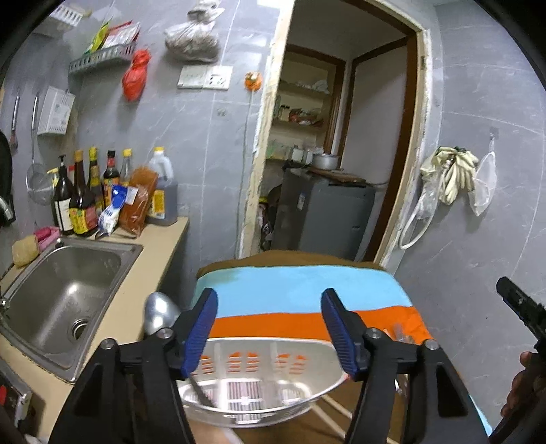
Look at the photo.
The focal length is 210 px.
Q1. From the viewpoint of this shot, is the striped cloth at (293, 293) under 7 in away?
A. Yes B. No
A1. B.

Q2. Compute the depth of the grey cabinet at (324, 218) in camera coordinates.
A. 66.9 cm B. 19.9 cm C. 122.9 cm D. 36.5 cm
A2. C.

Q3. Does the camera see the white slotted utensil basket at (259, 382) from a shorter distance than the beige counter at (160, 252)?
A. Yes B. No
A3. A.

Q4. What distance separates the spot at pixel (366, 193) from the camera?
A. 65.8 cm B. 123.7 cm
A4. B.

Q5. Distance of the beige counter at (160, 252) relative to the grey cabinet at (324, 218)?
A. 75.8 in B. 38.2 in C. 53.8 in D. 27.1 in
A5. B.

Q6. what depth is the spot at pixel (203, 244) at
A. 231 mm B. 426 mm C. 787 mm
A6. C.

